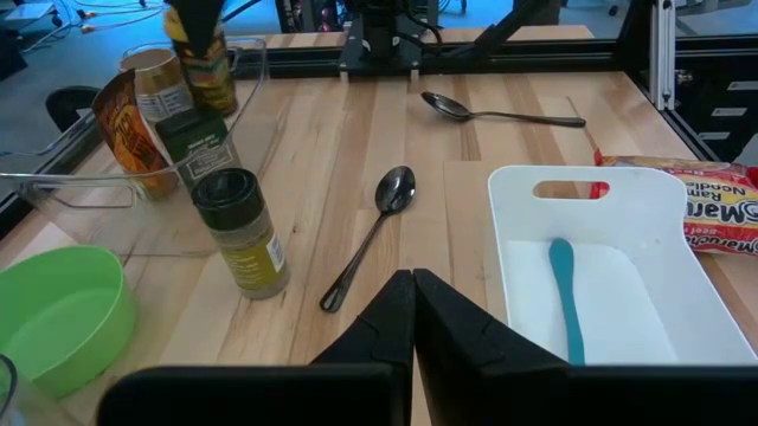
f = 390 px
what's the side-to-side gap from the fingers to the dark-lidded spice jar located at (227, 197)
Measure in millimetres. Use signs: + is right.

-112

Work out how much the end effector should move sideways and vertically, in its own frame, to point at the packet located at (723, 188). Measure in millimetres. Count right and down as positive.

267, 29

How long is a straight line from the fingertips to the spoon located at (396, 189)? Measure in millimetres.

272

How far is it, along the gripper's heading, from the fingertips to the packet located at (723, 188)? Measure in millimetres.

202

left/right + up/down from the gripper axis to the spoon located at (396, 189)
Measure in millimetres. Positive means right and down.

3, 49

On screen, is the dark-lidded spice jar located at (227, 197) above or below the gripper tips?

above

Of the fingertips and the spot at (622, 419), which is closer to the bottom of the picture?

the spot at (622, 419)

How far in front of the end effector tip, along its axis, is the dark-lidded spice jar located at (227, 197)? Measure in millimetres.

145

